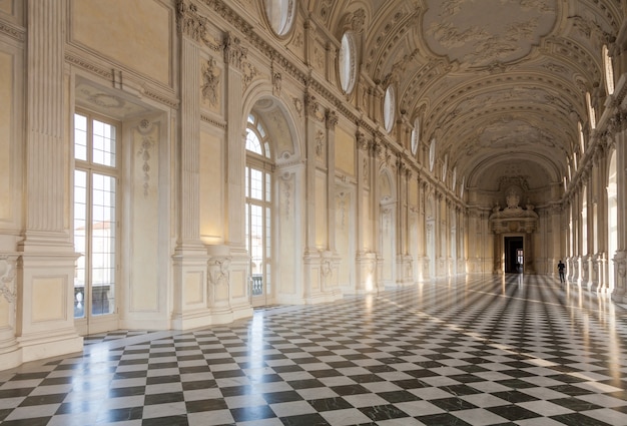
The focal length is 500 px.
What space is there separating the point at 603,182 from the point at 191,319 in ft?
57.6

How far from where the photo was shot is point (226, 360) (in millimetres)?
6320

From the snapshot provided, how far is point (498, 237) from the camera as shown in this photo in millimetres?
47062

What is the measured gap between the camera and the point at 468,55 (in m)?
23.7

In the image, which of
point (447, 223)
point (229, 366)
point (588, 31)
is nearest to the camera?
point (229, 366)

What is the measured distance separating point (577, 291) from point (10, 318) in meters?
20.4

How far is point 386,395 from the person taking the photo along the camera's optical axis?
471 cm

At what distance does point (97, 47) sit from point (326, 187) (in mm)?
8807

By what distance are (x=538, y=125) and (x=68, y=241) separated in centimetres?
3464

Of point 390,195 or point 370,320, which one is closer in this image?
point 370,320

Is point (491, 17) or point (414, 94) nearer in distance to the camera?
point (491, 17)

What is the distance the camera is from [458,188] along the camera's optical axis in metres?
43.2

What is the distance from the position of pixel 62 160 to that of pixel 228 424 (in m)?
4.71

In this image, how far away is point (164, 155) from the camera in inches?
364

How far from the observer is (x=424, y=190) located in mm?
29531

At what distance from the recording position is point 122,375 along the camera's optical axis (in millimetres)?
5527

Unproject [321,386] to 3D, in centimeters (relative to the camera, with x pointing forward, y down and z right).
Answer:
(503, 173, 8)

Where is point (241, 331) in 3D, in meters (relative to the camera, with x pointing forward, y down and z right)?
(8.84, 2.08, -1.26)

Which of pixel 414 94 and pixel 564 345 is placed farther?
pixel 414 94

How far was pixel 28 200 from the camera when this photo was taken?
6.42m

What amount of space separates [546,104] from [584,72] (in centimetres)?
788

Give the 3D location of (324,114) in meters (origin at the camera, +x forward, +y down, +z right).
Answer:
(15.70, -3.06, 0.33)

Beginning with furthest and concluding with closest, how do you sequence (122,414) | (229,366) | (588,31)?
(588,31), (229,366), (122,414)
